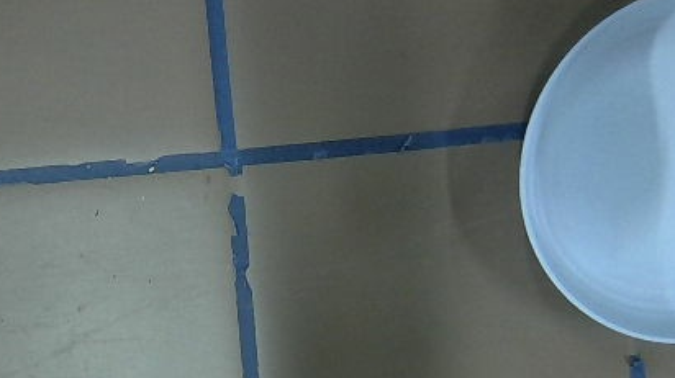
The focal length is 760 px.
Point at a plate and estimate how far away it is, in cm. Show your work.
Location: (625, 139)
Edges: (610, 16), (656, 341)
Size in pixels = √((656 - 610)² + (341 - 16)²) = 328 px
Physical size ≈ 18.7 cm
Depth = focal length · physical size / size in pixels = 760 · 18.7 / 328 = 43.3 cm
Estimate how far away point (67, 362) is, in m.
0.48
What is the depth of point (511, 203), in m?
0.46
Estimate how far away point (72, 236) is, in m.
0.46
